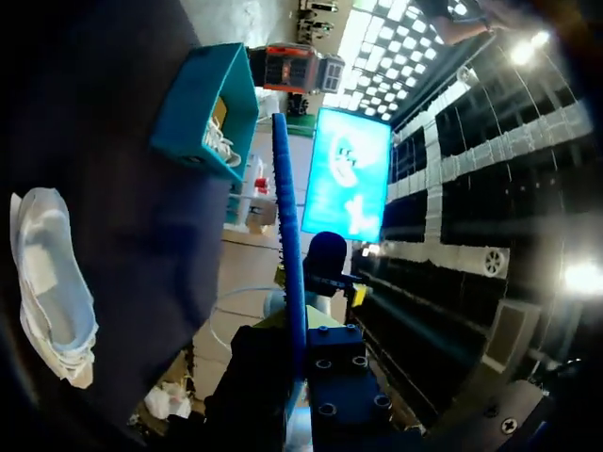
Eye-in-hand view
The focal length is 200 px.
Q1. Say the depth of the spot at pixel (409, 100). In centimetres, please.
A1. 512.7 centimetres

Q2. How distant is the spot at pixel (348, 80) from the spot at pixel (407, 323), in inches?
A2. 308.6 inches

